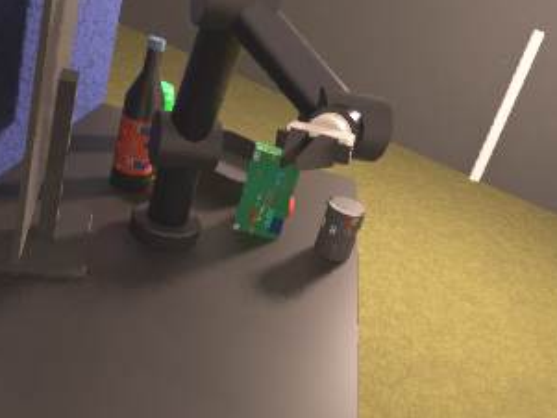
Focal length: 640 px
Q: Depth of the box at 265,193 from the viewer?
A: about 48.2 in
Q: How much more remote from the camera is the can at 339,230 than the point at 248,26?
A: about 13.2 in
Q: Is the separation between the bottle at 137,122 and the camera under 21 in?
A: no
Q: Can you tell if the point at 10,219 is closer to the camera than the point at 100,65?
A: yes
